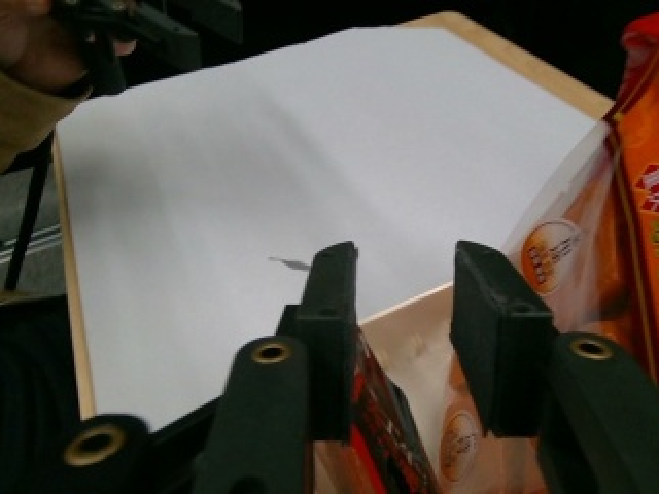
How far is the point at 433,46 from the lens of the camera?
58.4 cm

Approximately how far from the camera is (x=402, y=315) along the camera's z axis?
0.262 m

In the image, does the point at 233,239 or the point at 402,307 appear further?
the point at 233,239

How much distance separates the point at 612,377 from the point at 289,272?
30.3 centimetres

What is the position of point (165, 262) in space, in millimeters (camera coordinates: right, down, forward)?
(-131, 12, 375)

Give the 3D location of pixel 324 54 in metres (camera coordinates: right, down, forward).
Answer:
(-0.005, -0.253, 0.590)

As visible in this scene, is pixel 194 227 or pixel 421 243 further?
pixel 194 227

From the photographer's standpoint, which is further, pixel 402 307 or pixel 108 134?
pixel 108 134

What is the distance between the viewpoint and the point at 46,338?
1.430 feet

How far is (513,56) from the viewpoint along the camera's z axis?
56.7cm

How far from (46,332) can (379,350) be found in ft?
1.127

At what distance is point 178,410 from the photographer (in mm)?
290

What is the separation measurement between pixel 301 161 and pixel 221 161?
81mm

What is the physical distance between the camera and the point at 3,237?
1.425 m

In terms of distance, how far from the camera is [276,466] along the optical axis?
0.160 feet

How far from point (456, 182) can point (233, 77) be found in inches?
12.67

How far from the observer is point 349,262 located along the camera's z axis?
9.4cm

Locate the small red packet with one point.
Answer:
[386,422]
